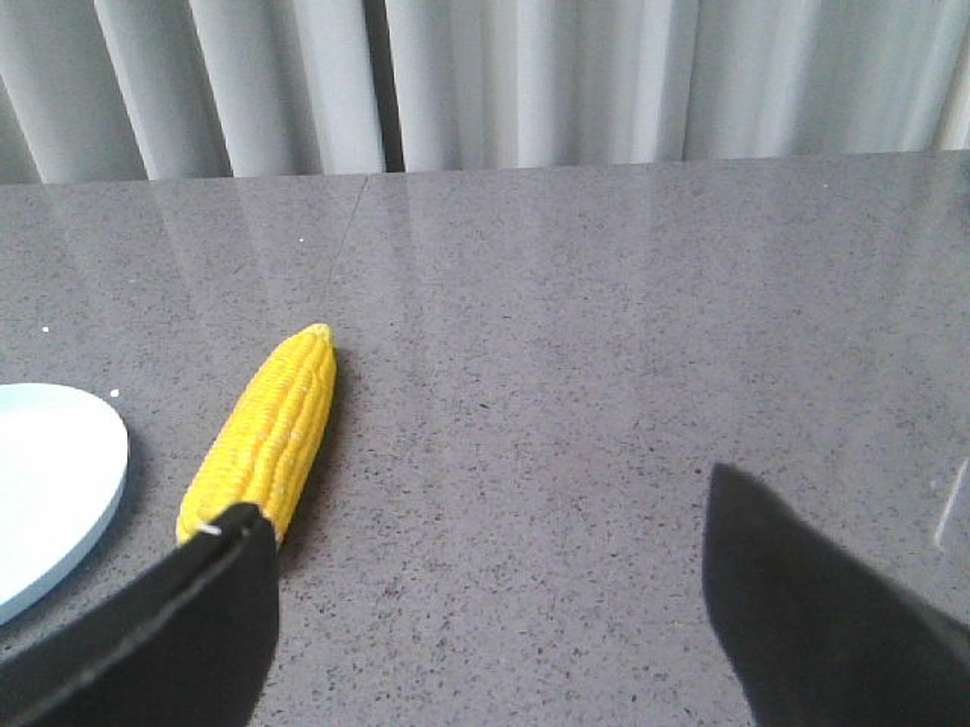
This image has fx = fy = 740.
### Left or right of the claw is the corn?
Should be left.

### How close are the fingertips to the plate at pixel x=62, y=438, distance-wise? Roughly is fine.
Close to 38cm.

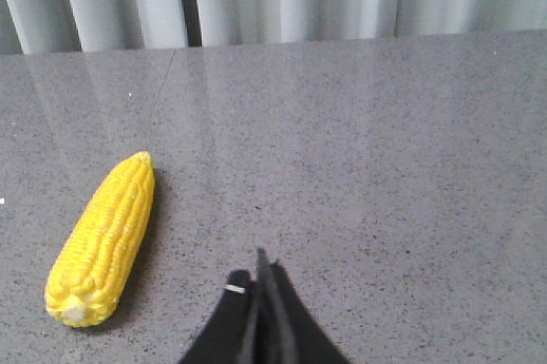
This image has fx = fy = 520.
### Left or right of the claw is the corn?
Should be left.

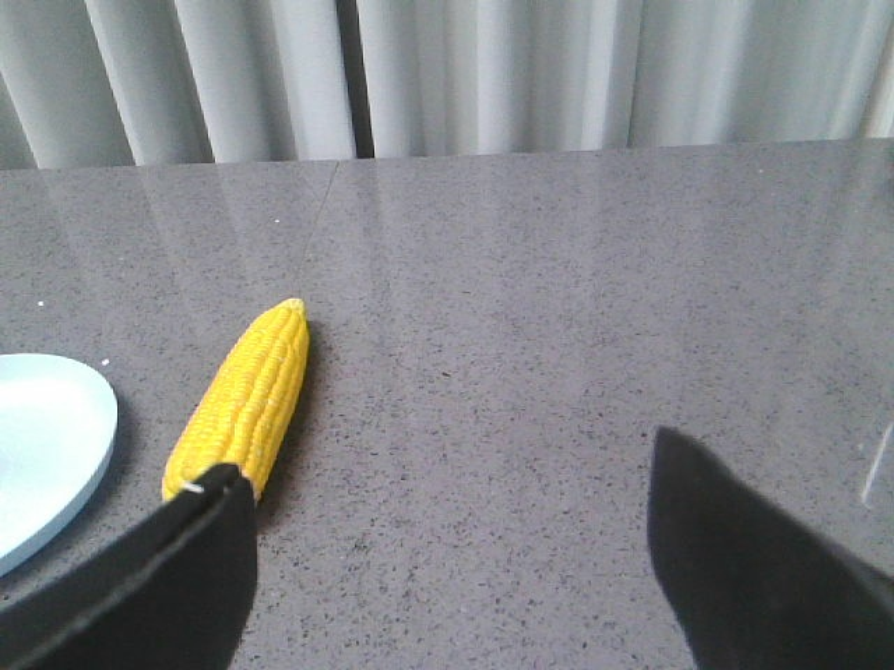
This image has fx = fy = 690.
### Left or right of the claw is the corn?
Should be left.

